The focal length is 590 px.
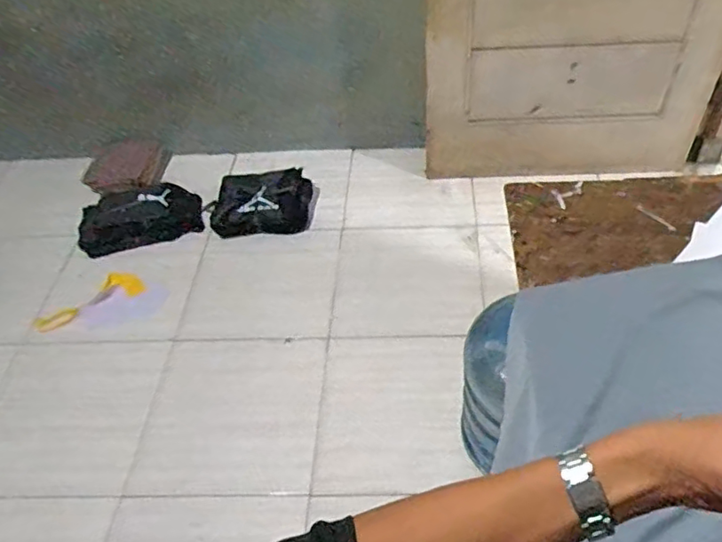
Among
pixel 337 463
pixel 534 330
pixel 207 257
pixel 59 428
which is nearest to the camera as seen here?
pixel 534 330

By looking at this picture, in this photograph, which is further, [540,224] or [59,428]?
[59,428]

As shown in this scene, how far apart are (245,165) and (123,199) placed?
1.142ft

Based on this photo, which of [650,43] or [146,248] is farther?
[146,248]

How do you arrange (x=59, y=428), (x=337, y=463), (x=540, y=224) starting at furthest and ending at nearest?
(x=59, y=428)
(x=337, y=463)
(x=540, y=224)

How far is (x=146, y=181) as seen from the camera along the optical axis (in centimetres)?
169.7

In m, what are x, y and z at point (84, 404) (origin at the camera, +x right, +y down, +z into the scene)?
(-0.628, 0.306, 1.393)

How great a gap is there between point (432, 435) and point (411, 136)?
1.029 m

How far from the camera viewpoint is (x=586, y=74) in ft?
4.850

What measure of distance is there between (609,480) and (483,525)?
0.081m

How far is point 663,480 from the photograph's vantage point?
0.320m

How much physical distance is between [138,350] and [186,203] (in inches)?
17.44

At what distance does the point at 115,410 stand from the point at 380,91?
1.127 m

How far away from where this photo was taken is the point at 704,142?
1.563 meters

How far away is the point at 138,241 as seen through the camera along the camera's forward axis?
175.9 centimetres

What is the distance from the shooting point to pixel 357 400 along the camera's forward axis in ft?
4.321

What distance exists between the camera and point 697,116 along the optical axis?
4.924 ft

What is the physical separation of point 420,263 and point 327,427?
0.473 metres

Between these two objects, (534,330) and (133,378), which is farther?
(133,378)

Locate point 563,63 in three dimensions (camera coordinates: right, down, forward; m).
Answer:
(0.518, -0.530, 1.463)

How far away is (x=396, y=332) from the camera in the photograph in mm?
1451

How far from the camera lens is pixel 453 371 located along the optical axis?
4.410 ft

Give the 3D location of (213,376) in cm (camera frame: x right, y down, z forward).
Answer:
(-33.4, 24.0, 136.6)
